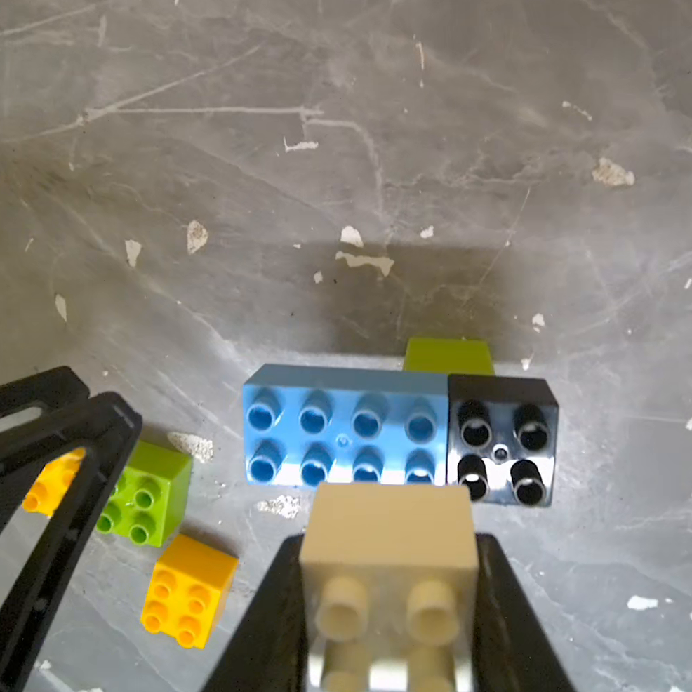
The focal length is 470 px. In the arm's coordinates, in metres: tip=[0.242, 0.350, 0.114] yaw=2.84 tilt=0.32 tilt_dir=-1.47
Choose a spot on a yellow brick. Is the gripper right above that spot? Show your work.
Yellow brick: at (195, 572)
Where the gripper would land: (384, 562)
Error right in the image ≈ -0.096 m
Error up in the image ≈ -0.085 m
Image right, in the arm's axes = (cos(yaw), sin(yaw)) = (cos(2.84), sin(2.84)) = (-0.955, 0.297)
Image up, in the arm's axes = (-sin(yaw), cos(yaw)) = (-0.297, -0.955)
Move = error right × image right + error up × image up = -0.096 × (-0.955, 0.297) + (-0.085) × (-0.297, -0.955) = (0.117, 0.053) m
New position = tip + move = (0.242, 0.350) + (0.117, 0.053) = (0.359, 0.403) m
Length of the move = √(0.117² + 0.053²) = 0.128 m
Lined up (within 0.02 m)? 0.128 ≥ 0.02, so no
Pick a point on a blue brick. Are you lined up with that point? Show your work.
Blue brick: at (340, 425)
Where the gripper would land: (384, 562)
Error right in the image ≈ -0.020 m
Error up in the image ≈ 0.005 m
Image right, in the arm's axes = (cos(yaw), sin(yaw)) = (cos(2.84), sin(2.84)) = (-0.955, 0.297)
Image up, in the arm's axes = (-sin(yaw), cos(yaw)) = (-0.297, -0.955)
Move = error right × image right + error up × image up = -0.020 × (-0.955, 0.297) + 0.005 × (-0.297, -0.955) = (0.018, -0.011) m
New position = tip + move = (0.242, 0.350) + (0.018, -0.011) = (0.260, 0.339) m
Length of the move = √(0.018² + (-0.011)²) = 0.021 m
Lined up (within 0.02 m)? 0.021 ≥ 0.02, so no
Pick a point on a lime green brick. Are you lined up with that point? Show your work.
Lime green brick: at (144, 510)
Where the gripper would land: (384, 562)
Error right in the image ≈ -0.116 m
Error up in the image ≈ -0.057 m (measured in the arm's xy plane; from this camera angle, the point appears above the landing spot)
Image right, in the arm's axes = (cos(yaw), sin(yaw)) = (cos(2.84), sin(2.84)) = (-0.955, 0.297)
Image up, in the arm's axes = (-sin(yaw), cos(yaw)) = (-0.297, -0.955)
Move = error right × image right + error up × image up = -0.116 × (-0.955, 0.297) + (-0.057) × (-0.297, -0.955) = (0.128, 0.020) m
New position = tip + move = (0.242, 0.350) + (0.128, 0.020) = (0.370, 0.370) m
Length of the move = √(0.128² + 0.020²) = 0.130 m
Lined up (within 0.02 m)? 0.130 ≥ 0.02, so no
